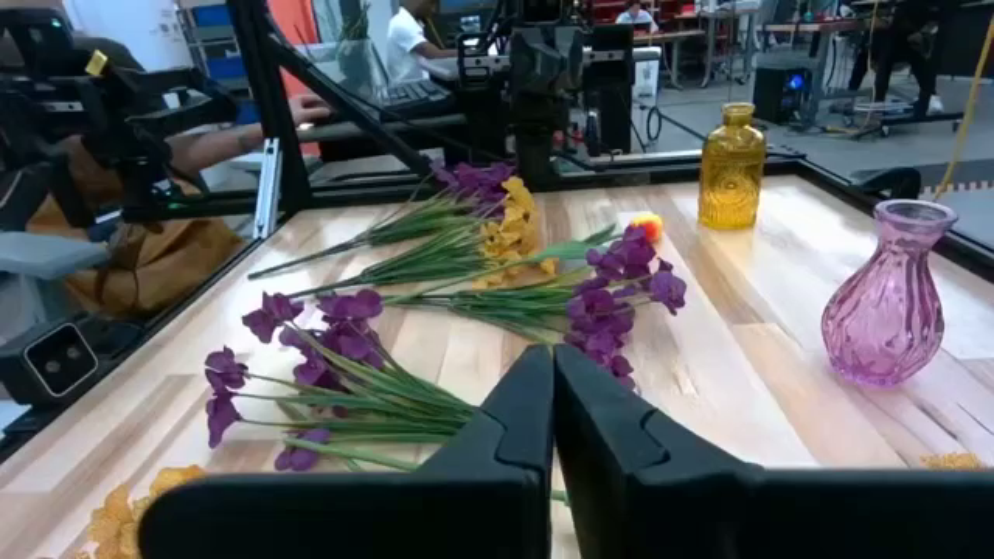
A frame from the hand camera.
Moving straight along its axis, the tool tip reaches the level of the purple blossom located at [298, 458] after 14.6 centimetres.
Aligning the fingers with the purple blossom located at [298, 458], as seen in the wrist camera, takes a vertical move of 14.8 centimetres down.
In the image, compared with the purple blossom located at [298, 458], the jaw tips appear higher.
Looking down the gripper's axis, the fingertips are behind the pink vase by 17.2 centimetres.
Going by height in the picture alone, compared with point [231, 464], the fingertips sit higher.
